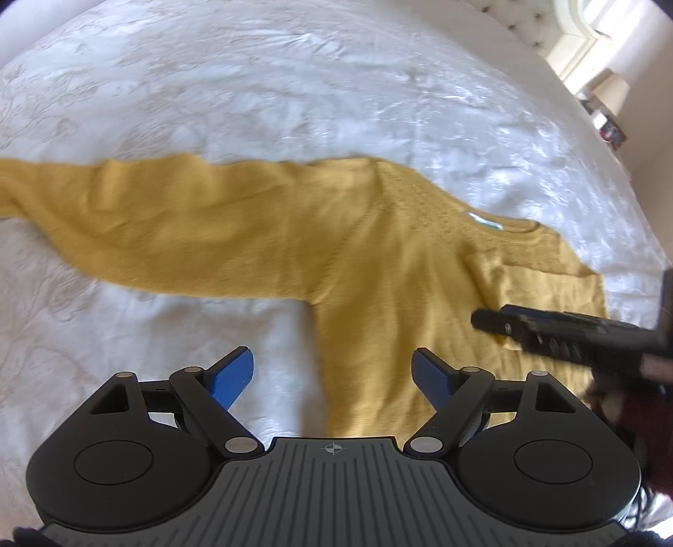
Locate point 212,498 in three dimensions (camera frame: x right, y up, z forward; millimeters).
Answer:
(-22, -40, 43)

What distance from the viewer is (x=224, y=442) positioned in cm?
6.1

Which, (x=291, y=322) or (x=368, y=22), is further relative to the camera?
(x=368, y=22)

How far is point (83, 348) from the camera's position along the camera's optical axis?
164 millimetres

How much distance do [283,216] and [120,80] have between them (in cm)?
32.1

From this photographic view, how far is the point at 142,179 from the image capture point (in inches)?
8.90

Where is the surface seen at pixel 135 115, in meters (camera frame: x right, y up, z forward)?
(-0.216, 0.181, 0.256)

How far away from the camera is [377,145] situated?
340mm

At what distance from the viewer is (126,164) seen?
226mm

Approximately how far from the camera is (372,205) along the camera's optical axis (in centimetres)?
29.4

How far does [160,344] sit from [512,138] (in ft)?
2.115

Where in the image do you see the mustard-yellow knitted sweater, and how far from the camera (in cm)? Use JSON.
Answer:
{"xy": [379, 269], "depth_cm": 26.4}

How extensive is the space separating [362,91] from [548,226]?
340mm

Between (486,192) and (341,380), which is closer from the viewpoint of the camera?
(341,380)

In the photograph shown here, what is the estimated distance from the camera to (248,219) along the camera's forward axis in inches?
9.83

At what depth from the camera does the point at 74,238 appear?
0.188 metres

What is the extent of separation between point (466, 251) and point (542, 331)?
152mm

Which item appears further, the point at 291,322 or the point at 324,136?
the point at 324,136

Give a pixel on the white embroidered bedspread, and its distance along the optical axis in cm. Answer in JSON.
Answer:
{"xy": [295, 84], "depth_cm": 34.7}
